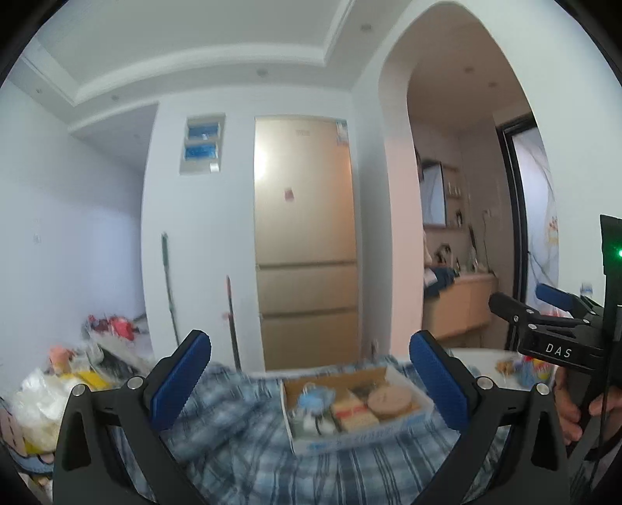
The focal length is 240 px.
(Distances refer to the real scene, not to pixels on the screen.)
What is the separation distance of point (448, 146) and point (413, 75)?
93.5 centimetres

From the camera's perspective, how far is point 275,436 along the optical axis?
31.5 centimetres

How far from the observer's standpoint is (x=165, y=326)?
154.3 cm

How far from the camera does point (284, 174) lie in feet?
3.826

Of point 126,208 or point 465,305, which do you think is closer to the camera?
point 465,305

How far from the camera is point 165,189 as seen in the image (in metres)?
1.510

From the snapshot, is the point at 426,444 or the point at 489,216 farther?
the point at 489,216

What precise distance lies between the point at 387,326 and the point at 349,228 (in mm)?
689

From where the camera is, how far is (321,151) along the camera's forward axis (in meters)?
1.197

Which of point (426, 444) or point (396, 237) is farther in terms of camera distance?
point (396, 237)

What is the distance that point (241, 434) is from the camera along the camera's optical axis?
0.309 meters

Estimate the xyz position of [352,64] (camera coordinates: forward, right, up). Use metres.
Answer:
(1.361, 0.325, 1.538)

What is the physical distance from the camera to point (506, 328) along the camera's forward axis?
1521mm

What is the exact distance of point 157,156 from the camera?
1.476m

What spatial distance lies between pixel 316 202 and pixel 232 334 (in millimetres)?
892

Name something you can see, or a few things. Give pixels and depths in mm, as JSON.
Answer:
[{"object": "blue plaid shirt", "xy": [241, 439], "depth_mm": 298}, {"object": "open cardboard box", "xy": [362, 439], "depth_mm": 282}]

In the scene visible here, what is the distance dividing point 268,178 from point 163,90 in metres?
1.533

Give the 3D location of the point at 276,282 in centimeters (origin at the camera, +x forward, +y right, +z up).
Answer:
(118.2, -16.9, -10.0)
